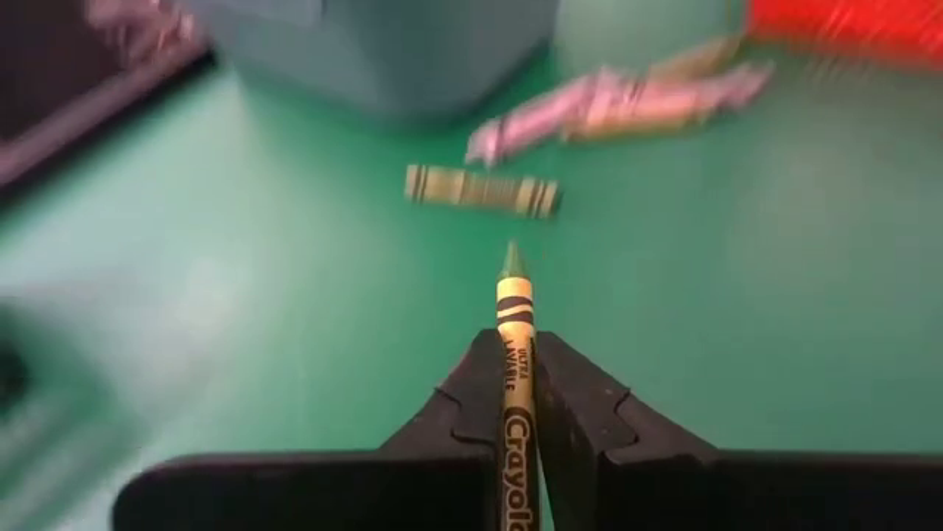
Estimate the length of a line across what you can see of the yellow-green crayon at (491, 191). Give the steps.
True size ≈ 8.1 cm
Edge pixels: (405, 181), (557, 200)
Size in pixels = √((557 - 405)² + (200 - 181)²) = 153 px
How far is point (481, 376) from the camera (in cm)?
8.0
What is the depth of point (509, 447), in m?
0.086
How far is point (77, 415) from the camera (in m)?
0.197
